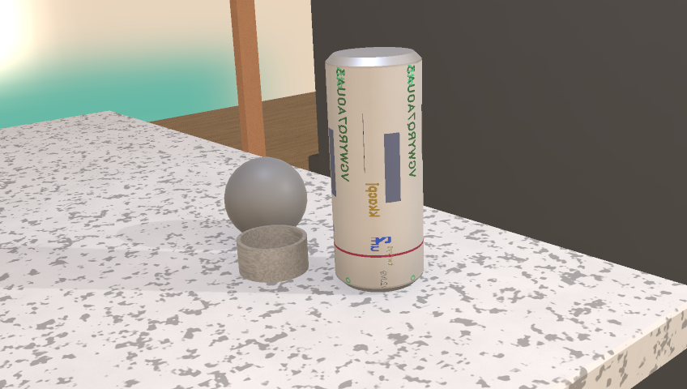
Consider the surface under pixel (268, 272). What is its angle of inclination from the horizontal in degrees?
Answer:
90
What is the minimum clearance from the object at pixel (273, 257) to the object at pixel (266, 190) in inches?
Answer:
0.3
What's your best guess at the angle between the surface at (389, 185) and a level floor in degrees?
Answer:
90
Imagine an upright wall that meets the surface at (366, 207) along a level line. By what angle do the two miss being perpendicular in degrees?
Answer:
90
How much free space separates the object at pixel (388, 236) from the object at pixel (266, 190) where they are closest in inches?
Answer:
2.0
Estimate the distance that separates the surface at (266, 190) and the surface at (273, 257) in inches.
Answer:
2.3
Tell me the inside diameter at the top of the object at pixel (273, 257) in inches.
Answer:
1.5
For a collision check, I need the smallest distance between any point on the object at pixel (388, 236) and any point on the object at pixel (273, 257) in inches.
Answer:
0.8
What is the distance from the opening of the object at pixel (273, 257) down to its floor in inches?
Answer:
0.6
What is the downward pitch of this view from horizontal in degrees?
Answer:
18
